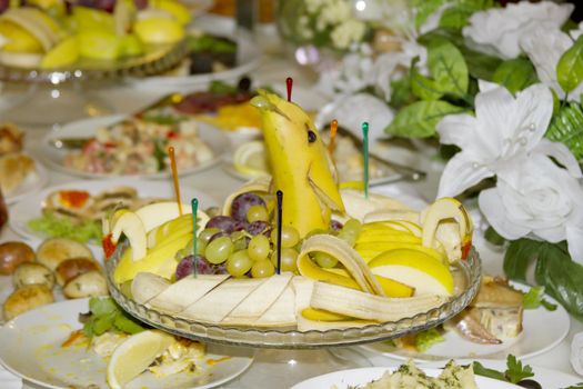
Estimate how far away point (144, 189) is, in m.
1.471
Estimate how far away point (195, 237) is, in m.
1.033
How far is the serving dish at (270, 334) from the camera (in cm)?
97.9
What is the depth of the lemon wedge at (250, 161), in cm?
158.4
